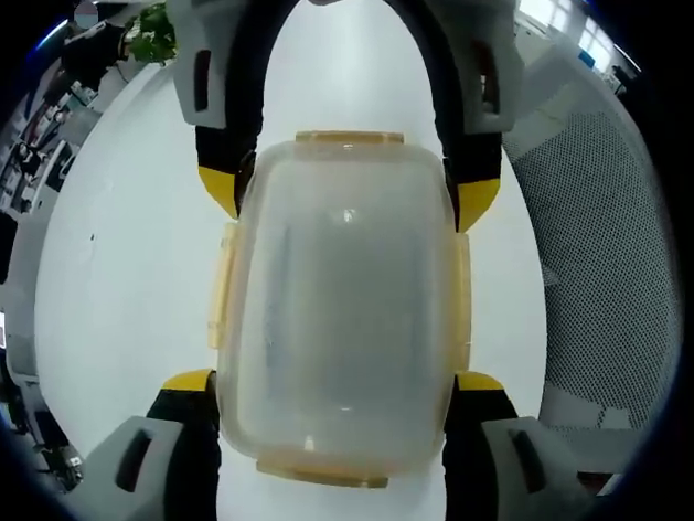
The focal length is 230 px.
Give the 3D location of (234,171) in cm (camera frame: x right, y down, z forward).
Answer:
(-5.2, -4.1, 9.4)

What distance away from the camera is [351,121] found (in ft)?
0.711

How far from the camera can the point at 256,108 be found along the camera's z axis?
76 mm

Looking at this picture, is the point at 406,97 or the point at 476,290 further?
the point at 406,97

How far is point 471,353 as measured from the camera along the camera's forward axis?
0.483 feet

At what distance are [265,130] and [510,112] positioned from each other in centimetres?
24.4

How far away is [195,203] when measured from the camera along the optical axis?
0.201 metres

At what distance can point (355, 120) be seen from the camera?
0.217m

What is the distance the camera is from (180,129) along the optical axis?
25.0 cm

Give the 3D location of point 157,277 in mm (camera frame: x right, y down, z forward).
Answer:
(-194, 16, 181)

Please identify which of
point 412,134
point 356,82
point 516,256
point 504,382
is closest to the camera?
point 504,382

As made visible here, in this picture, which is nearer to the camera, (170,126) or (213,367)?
(213,367)

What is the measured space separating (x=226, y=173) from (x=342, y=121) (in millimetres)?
170

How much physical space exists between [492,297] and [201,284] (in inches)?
9.55

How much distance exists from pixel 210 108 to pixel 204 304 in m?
0.158

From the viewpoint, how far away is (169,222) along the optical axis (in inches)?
7.80

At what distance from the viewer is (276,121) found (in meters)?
0.226

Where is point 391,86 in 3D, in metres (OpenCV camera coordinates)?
(0.058, -0.224, 0.237)

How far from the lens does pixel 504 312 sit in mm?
153

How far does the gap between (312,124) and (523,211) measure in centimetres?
23.4

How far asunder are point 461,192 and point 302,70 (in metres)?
0.333

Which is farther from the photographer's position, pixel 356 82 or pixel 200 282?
pixel 356 82

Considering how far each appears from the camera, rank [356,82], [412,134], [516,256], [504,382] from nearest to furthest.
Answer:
[504,382], [516,256], [412,134], [356,82]
